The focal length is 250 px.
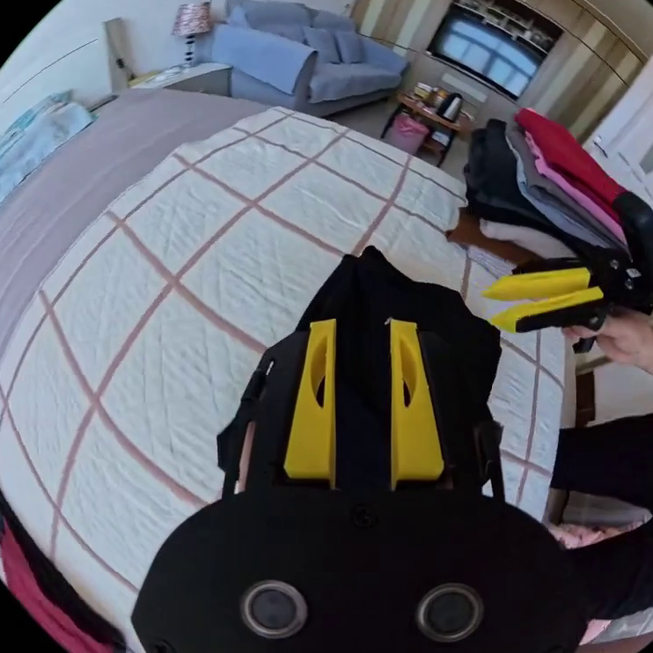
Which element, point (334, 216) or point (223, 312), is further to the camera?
point (334, 216)

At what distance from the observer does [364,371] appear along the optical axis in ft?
0.95

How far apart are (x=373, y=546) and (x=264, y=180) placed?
0.52 meters

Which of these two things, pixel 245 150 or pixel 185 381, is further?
pixel 245 150

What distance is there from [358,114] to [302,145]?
214.7 cm

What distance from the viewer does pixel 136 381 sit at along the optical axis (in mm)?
255

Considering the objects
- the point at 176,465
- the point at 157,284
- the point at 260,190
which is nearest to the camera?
the point at 176,465

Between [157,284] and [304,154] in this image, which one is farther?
[304,154]

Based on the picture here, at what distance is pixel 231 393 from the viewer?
0.27m

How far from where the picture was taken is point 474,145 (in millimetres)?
365

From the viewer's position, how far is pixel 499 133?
32.5cm

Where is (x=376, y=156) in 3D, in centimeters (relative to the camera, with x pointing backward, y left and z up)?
(-53.3, -11.7, 43.5)

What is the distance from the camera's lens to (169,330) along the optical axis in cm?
28.8

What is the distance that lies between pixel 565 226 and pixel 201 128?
36.71 inches

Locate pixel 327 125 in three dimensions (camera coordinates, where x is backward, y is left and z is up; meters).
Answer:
(-0.566, 0.011, 0.570)

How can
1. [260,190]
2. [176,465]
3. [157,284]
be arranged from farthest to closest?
[260,190]
[157,284]
[176,465]

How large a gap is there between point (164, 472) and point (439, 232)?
1.951 ft

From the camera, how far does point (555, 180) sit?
0.22 meters

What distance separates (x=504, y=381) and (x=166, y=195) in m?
0.69

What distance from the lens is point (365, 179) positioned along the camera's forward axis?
1.564 ft

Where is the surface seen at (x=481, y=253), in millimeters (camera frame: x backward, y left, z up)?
(-410, -302, 144)

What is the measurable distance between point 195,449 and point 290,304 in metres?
0.22

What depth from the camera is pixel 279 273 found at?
34.8 cm
